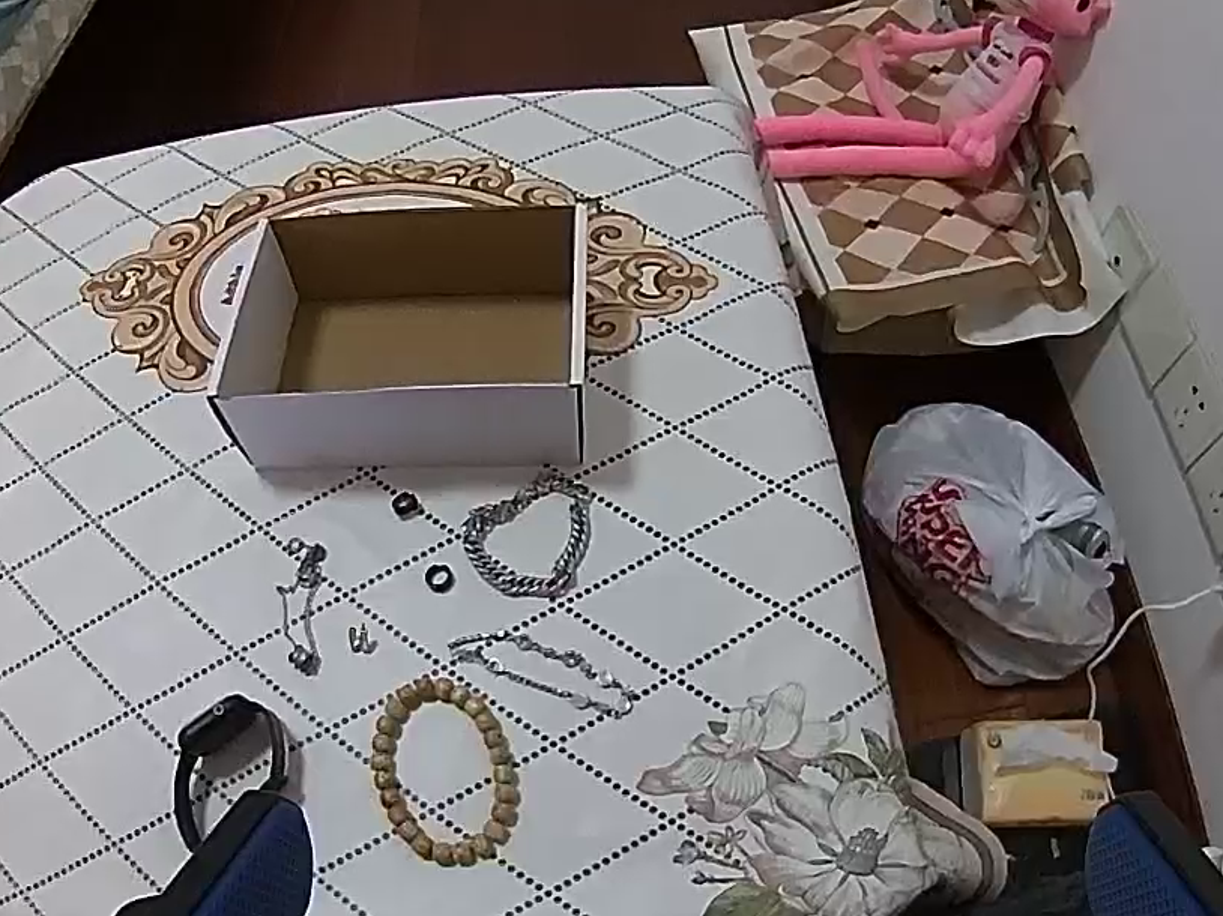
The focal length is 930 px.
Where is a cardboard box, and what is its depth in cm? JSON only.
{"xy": [425, 329], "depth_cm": 50.2}
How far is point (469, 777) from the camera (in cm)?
39.8
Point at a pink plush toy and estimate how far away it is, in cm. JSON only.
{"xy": [1035, 11], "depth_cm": 77.1}
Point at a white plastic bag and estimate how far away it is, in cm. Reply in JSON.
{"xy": [993, 526], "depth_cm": 78.5}
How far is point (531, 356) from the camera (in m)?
0.50
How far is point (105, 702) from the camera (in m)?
0.39
